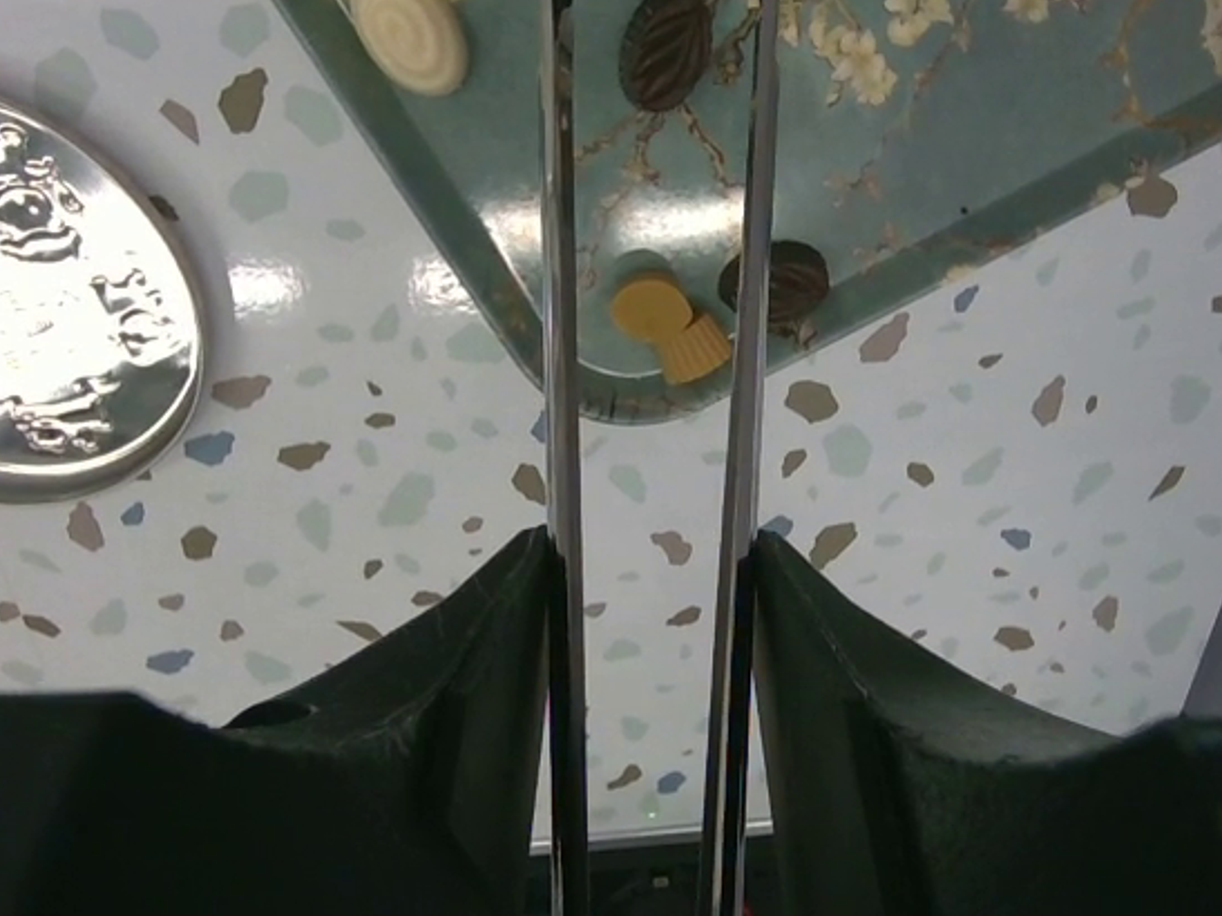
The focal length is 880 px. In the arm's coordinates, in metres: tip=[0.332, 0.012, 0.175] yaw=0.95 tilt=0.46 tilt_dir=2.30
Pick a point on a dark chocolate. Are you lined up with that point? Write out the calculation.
Dark chocolate: pixel (664, 41)
Where the gripper would land: (603, 298)
Offset right in the image ≈ 0.018 m
Offset up in the image ≈ 0.079 m
Image right, in the arm's axes = (cos(yaw), sin(yaw)) = (cos(0.95), sin(0.95)) = (0.582, 0.813)
Image up, in the arm's axes = (-sin(yaw), cos(yaw)) = (-0.813, 0.582)
Move = offset right × image right + offset up × image up = 0.018 × (0.582, 0.813) + 0.079 × (-0.813, 0.582) = (-0.054, 0.061) m
New position = tip + move = (0.332, 0.012) + (-0.054, 0.061) = (0.278, 0.073) m
Length of the move = √((-0.054)² + 0.061²) = 0.081 m
Lined up (within 0.02 m)? 0.081 ≥ 0.02, so no
